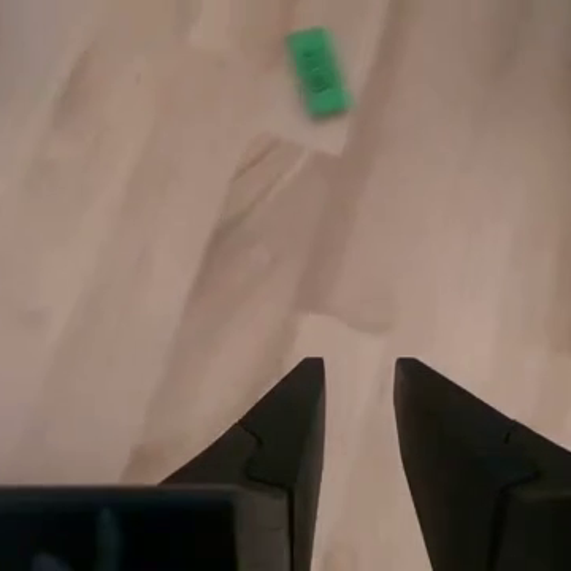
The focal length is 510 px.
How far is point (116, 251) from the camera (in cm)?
23.7
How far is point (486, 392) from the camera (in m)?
0.239
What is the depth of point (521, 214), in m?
0.257
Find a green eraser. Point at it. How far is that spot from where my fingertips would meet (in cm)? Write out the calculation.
Where the fingertips would meet: at (369, 377), depth ≈ 10.9 cm
Green eraser: at (310, 42), depth ≈ 26.2 cm
Ahead = object depth - fingertip depth = 26.2 - 10.9 = 15.3 cm
Right of the fingertips ≈ -1.6 cm
Down from the fingertips ≈ -14.6 cm
Total distance = √(ahead² + right² + down²) = √(15.3² + (-1.6)² + (-14.6)²) = 21.2 cm
